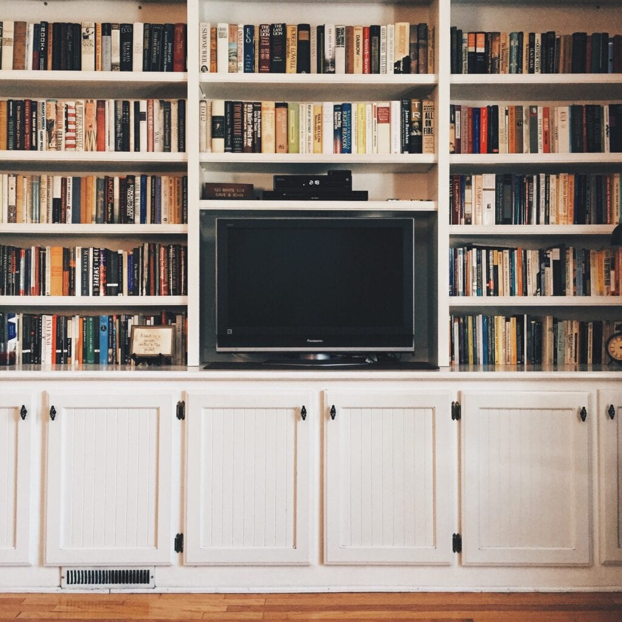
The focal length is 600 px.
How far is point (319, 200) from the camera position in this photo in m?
2.47

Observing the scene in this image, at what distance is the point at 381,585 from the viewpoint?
2.23 meters

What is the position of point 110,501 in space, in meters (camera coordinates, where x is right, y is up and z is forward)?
(-0.73, -0.70, 2.20)

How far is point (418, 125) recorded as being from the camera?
2.50m

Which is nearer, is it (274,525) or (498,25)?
(274,525)

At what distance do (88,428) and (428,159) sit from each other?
66.5 inches

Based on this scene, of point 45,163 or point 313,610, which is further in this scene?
point 45,163

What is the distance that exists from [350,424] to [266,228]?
86 centimetres

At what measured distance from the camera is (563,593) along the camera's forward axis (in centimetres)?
223

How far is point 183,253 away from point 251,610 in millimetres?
1395

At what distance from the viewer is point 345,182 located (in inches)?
97.7

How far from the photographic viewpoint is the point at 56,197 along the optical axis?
99.0 inches

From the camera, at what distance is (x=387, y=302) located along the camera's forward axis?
248 centimetres

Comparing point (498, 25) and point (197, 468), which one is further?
point (498, 25)

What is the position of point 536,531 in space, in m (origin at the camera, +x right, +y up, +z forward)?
(0.83, -0.81, 2.22)

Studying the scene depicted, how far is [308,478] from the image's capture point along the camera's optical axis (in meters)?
2.22

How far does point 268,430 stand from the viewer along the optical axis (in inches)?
87.4

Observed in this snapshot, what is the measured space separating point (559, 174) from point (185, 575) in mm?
2222

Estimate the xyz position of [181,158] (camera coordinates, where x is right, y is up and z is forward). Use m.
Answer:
(-0.53, 0.62, 2.44)

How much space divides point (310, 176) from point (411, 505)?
4.43 feet

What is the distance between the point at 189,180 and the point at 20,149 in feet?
2.38
